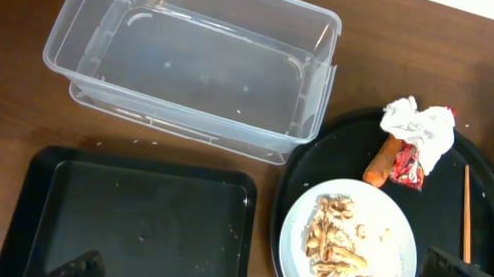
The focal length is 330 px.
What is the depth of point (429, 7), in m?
0.58
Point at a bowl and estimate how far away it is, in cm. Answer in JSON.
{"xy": [372, 201], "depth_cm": 45.0}
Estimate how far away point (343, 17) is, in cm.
54.9
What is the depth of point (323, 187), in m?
0.44
